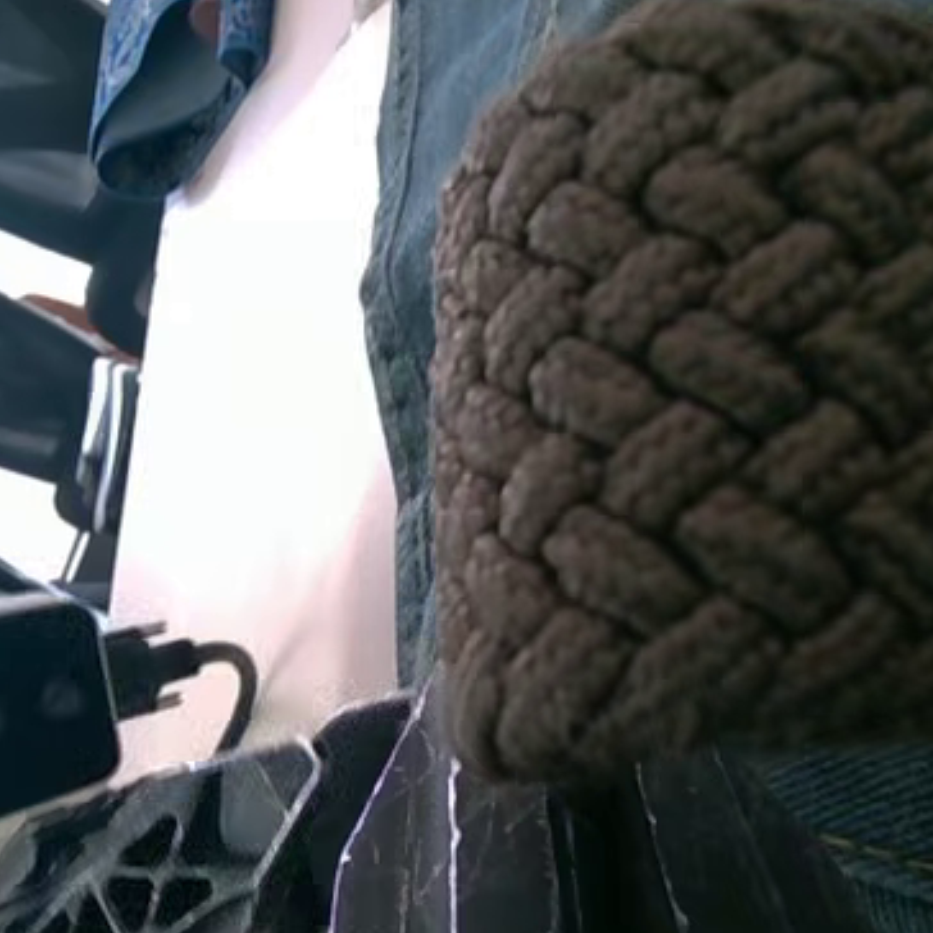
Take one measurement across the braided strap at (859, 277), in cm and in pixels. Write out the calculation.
True size ≈ 4.5 cm
Opposite edges: (847, 5), (880, 742)
Size in pixels = sqrt((880 - 847)^2 + (742 - 5)^2) = 738 px
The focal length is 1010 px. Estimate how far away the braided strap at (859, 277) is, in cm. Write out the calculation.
Depth = focal length * true size / size in pixels = 1010 * 4.5 / 738 = 6.2 cm
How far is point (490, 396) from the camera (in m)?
0.065
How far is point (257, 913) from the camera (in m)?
0.128
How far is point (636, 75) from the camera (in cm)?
6.2
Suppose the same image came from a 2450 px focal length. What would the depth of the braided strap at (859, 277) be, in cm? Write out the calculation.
Depth = focal length * true size / size in pixels = 2450 * 4.5 / 738 = 14.9 cm
